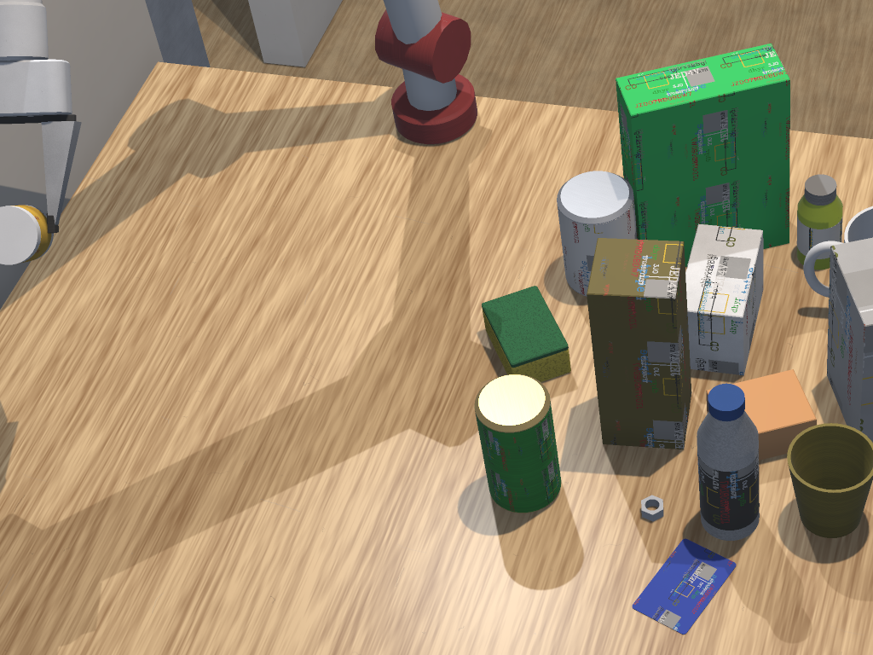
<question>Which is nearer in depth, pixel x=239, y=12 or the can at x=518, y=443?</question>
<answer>The can at x=518, y=443.</answer>
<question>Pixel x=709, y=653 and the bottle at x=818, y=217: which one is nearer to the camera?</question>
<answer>Pixel x=709, y=653.</answer>
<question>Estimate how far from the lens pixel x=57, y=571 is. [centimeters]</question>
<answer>170 centimetres.</answer>
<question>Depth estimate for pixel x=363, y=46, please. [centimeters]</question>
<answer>339 centimetres.</answer>
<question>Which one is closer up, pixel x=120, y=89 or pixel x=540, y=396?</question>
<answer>Pixel x=540, y=396.</answer>
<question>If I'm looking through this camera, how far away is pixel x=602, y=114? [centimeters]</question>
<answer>204 centimetres.</answer>
